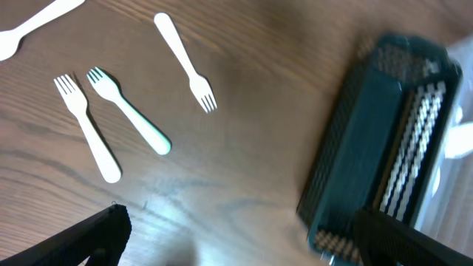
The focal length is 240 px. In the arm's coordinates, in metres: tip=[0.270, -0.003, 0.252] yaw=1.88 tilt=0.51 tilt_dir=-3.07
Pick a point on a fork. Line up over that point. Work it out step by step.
Fork: pixel (72, 95)
Going straight down, the gripper lands at: (213, 162)
Error right in the picture ≈ -0.199 m
Error up in the picture ≈ 0.093 m
Picture right, in the arm's axes = (cos(yaw), sin(yaw)) = (cos(1.88), sin(1.88)) = (-0.304, 0.953)
Picture up, in the arm's axes = (-sin(yaw), cos(yaw)) = (-0.953, -0.304)
Move = error right × picture right + error up × picture up = -0.199 × (-0.304, 0.953) + 0.093 × (-0.953, -0.304) = (-0.028, -0.218) m
Target = tip + move = (0.270, -0.003) + (-0.028, -0.218) = (0.242, -0.221) m
Distance to move = √((-0.028)² + (-0.218)²) = 0.220 m
Already lined up (within 0.02 m)? 0.220 ≥ 0.02, so no
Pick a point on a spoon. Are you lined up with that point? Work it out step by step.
Spoon: pixel (9, 50)
Going straight down, the gripper lands at: (213, 162)
Error right in the picture ≈ -0.282 m
Error up in the picture ≈ 0.153 m
Picture right, in the arm's axes = (cos(yaw), sin(yaw)) = (cos(1.88), sin(1.88)) = (-0.304, 0.953)
Picture up, in the arm's axes = (-sin(yaw), cos(yaw)) = (-0.953, -0.304)
Move = error right × picture right + error up × picture up = -0.282 × (-0.304, 0.953) + 0.153 × (-0.953, -0.304) = (-0.060, -0.315) m
Target = tip + move = (0.270, -0.003) + (-0.060, -0.315) = (0.210, -0.318) m
Distance to move = √((-0.060)² + (-0.315)²) = 0.321 m
Lined up (within 0.02 m)? 0.321 ≥ 0.02, so no
